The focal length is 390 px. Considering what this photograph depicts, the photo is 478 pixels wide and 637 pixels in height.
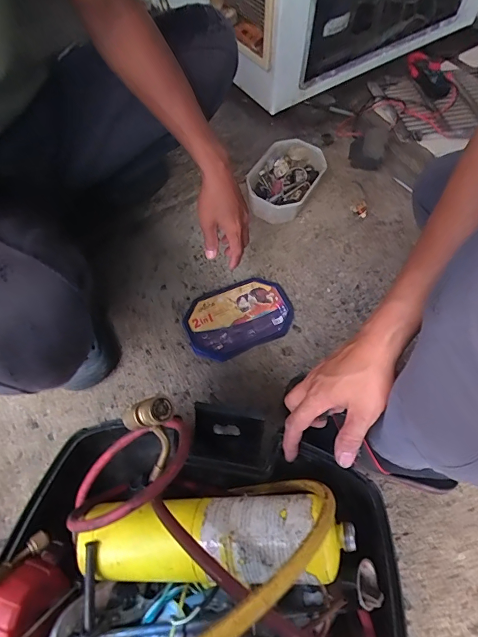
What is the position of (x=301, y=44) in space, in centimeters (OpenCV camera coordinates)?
(12.0, -52.3, 74.2)

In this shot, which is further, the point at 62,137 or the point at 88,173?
the point at 88,173

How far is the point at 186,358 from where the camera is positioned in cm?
64.1

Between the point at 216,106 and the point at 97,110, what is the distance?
0.166 metres

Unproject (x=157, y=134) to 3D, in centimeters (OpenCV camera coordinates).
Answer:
(-11.3, -25.5, 53.7)

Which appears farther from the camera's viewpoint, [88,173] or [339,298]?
[339,298]

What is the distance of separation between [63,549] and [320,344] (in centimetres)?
45.8

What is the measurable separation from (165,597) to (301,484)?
0.652ft

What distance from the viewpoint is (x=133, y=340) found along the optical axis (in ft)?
2.161

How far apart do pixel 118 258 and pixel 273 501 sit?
515 mm

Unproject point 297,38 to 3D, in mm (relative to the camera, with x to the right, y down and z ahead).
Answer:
(110, -524, 726)

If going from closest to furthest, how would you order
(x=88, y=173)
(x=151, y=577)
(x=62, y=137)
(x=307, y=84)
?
(x=151, y=577), (x=62, y=137), (x=88, y=173), (x=307, y=84)

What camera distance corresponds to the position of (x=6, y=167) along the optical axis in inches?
17.41

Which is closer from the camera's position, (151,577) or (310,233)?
(151,577)

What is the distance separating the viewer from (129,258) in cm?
72.0

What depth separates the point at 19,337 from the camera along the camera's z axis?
288 millimetres

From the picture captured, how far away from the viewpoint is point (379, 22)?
985mm

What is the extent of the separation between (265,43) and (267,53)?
1.7cm

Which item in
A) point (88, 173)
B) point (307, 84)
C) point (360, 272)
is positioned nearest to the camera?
point (88, 173)

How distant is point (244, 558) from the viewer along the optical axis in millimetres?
347

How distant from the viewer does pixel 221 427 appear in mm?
472

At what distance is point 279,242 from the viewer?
75.4 cm

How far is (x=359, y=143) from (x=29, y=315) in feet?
2.521
